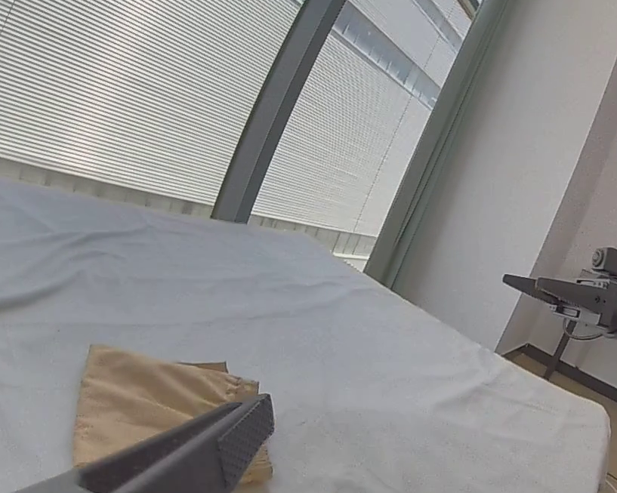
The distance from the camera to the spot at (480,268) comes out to 2.03 m.
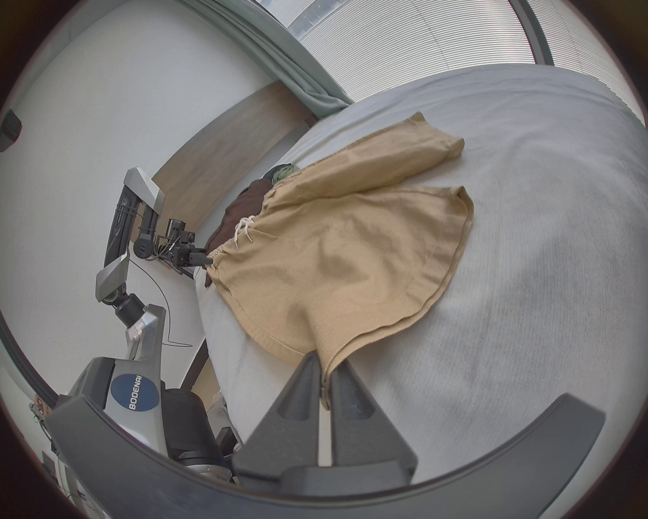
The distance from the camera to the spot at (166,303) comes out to 0.83 m.
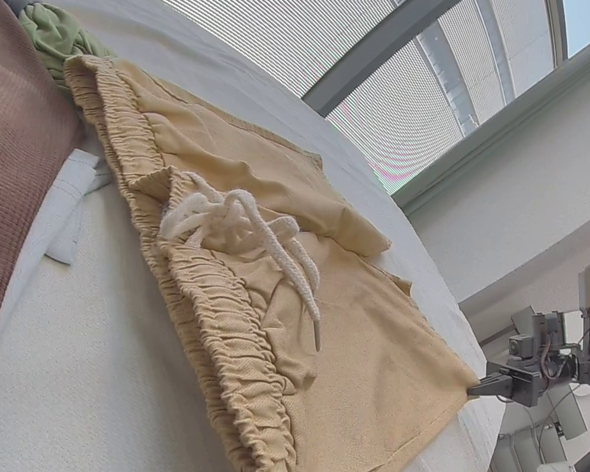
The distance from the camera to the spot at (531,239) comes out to 1.76 m.
